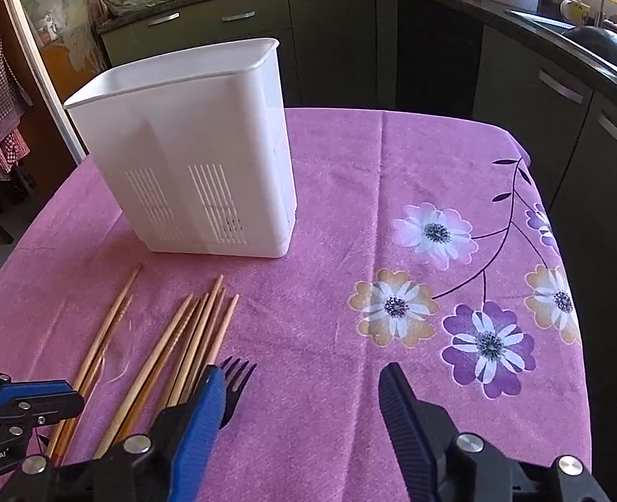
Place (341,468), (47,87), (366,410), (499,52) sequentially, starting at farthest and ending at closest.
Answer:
(47,87), (499,52), (366,410), (341,468)

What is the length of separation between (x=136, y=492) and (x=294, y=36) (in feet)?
5.85

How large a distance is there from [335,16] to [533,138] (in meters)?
1.18

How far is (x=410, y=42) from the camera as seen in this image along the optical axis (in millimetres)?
1201

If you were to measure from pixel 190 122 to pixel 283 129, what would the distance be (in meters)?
0.07

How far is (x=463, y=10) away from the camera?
765 mm

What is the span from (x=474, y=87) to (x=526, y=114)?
241mm

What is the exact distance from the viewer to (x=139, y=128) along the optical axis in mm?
198

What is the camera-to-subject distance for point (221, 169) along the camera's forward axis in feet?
0.72

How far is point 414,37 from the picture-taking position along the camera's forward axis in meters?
1.15

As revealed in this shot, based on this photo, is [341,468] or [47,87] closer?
[341,468]

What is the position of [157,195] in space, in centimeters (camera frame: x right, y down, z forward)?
(-10.8, -4.2, 24.4)

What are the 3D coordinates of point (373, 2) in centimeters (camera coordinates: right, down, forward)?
(30.7, -117.2, 138.5)

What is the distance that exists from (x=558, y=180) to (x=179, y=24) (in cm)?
156.4

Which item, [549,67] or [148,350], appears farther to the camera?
[549,67]

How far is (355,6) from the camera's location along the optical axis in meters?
1.40

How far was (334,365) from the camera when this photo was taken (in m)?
0.22

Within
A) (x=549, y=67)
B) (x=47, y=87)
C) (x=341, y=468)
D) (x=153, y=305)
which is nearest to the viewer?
(x=341, y=468)

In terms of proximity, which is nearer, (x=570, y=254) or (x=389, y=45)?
(x=570, y=254)

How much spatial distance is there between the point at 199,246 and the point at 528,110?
0.77 meters

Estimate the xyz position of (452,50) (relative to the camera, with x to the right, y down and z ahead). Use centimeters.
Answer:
(43.6, -61.9, 92.3)

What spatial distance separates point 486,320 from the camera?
0.23m

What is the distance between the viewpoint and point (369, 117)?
0.43m
